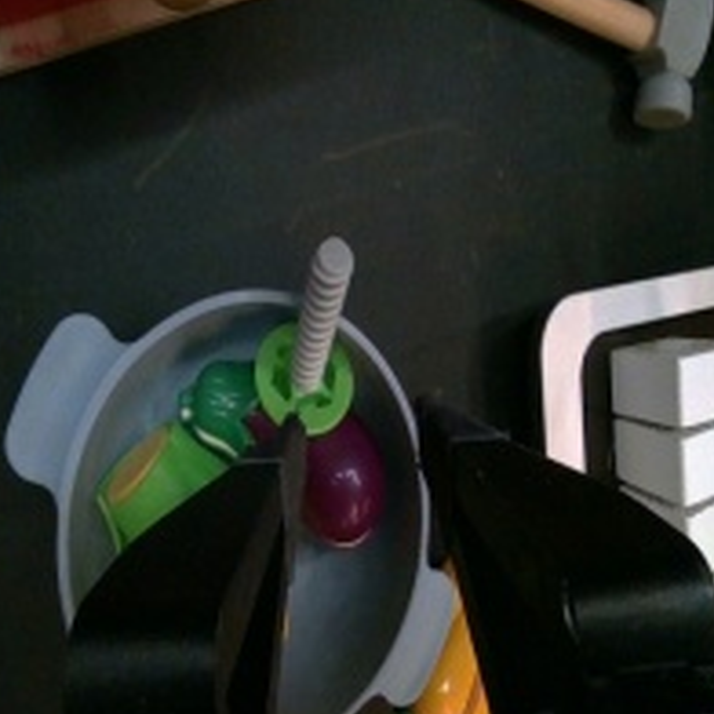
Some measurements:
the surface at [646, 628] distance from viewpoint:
0.072m
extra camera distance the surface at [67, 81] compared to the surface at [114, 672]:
0.152m
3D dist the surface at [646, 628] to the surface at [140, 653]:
0.063m
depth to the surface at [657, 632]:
0.072m
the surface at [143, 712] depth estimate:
0.070m
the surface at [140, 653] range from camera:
0.070m
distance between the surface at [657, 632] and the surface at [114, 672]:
0.068m
